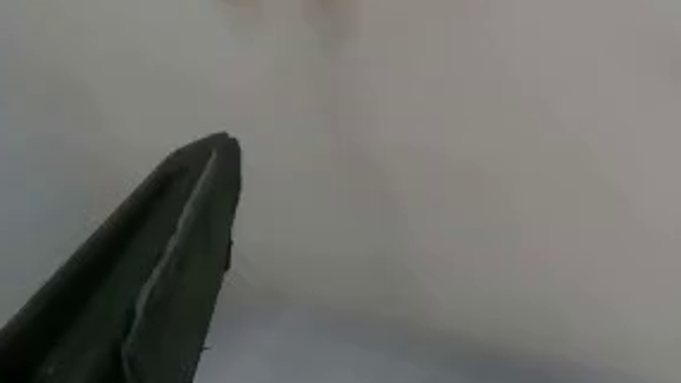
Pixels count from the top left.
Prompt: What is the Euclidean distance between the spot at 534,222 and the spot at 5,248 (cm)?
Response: 61.9 centimeters

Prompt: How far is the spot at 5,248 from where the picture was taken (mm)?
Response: 976 millimeters

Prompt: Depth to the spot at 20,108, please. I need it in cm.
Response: 91.4 centimeters

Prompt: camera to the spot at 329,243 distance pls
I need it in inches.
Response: 34.9 inches

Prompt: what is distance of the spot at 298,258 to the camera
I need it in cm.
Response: 95.1 centimeters

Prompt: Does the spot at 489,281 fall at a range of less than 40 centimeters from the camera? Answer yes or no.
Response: no

